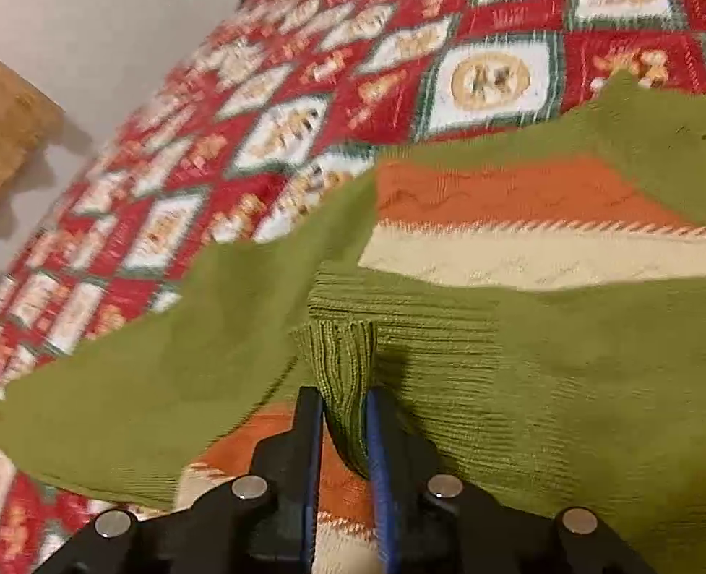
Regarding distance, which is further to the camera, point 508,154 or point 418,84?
point 418,84

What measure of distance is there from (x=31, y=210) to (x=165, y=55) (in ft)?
2.93

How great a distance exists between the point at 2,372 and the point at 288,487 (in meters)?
0.51

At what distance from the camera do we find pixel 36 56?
119.3cm

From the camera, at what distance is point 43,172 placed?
4.376 feet

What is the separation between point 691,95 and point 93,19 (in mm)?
1962

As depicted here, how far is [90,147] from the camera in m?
1.47

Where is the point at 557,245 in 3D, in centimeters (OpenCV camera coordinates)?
(7.3, -1.5, 14.7)

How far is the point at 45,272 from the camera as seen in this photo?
1.646 feet

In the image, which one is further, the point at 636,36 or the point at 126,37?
the point at 126,37

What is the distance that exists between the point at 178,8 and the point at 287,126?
190.5 centimetres

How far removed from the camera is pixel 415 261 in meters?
0.18

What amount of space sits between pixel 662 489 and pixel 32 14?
1977mm

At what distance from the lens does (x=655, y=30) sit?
0.622 ft

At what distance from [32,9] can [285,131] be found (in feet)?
5.52

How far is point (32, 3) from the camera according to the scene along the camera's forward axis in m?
1.10

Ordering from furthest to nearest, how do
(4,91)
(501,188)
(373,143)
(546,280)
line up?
(4,91) > (373,143) > (501,188) > (546,280)

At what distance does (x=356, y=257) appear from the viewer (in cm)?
19.7

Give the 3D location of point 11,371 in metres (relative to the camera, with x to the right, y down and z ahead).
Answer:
(-0.371, 0.094, 0.376)

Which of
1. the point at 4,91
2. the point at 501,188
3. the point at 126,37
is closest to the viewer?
the point at 501,188

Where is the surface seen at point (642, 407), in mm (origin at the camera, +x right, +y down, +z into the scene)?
(82, 34, 104)

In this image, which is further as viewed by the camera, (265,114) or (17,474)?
(265,114)

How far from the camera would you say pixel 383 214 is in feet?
0.66
